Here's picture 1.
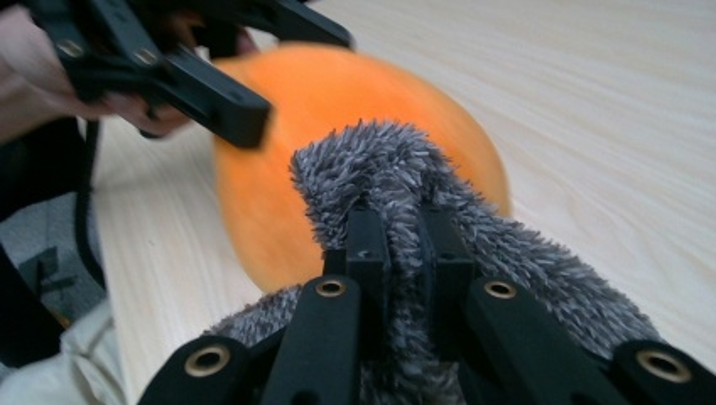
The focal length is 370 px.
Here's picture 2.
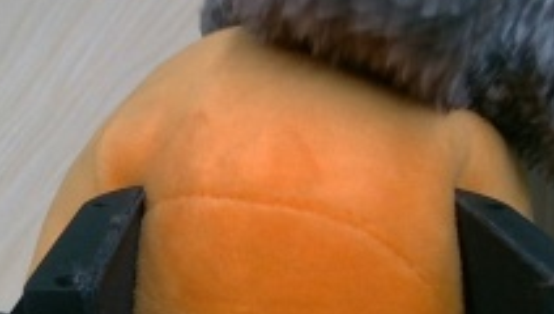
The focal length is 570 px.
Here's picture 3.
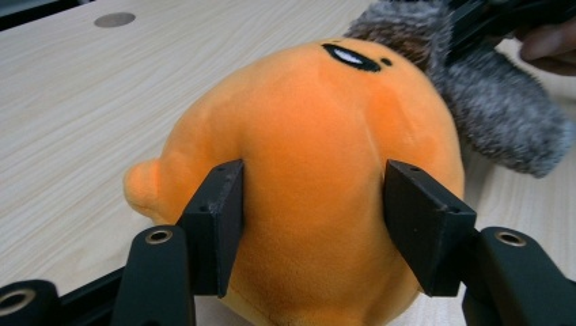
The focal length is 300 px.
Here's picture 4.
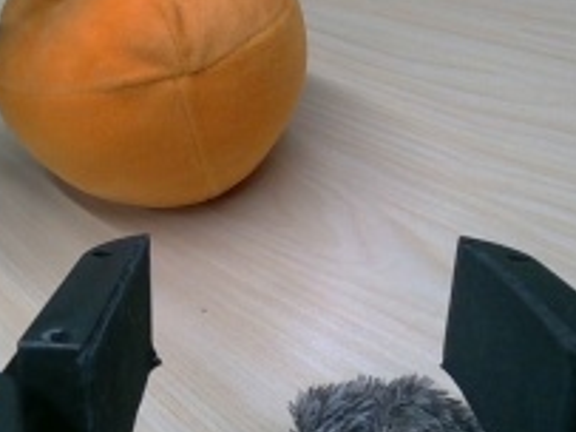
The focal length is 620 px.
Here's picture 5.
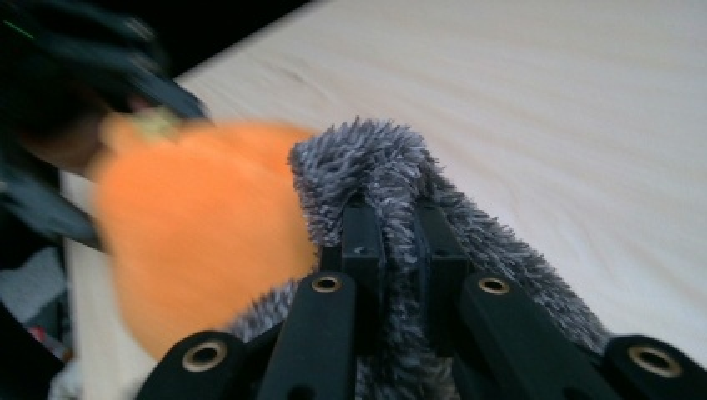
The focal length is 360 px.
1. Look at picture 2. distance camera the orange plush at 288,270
Roughly 8.1 cm
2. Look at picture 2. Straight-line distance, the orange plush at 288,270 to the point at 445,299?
Roughly 2.4 cm
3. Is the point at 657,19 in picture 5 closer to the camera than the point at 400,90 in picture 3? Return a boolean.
False
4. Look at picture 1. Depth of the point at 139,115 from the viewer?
Roughly 18.2 cm
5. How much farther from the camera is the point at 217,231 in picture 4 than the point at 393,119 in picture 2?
13.9 cm
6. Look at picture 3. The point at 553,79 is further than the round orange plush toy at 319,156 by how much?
Roughly 20.0 cm
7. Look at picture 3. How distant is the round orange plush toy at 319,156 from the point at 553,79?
Roughly 33.1 cm
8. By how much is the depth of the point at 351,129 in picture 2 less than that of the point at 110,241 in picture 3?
6.3 cm
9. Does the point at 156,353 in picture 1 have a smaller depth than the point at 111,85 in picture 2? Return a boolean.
True
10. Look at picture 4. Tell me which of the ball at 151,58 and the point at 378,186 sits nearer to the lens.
The ball at 151,58
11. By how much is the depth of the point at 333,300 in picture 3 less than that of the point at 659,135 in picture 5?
11.6 cm
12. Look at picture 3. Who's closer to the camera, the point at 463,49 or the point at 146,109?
The point at 463,49
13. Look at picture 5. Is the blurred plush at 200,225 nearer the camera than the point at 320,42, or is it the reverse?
The blurred plush at 200,225
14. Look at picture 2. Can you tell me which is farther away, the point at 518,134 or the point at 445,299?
The point at 518,134
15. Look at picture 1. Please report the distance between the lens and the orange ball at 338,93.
Roughly 13.0 cm
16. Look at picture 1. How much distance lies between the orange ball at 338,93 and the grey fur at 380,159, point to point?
Roughly 3.5 cm
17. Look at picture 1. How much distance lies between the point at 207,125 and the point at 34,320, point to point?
Roughly 37.7 cm
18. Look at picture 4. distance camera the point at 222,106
Roughly 21.3 cm
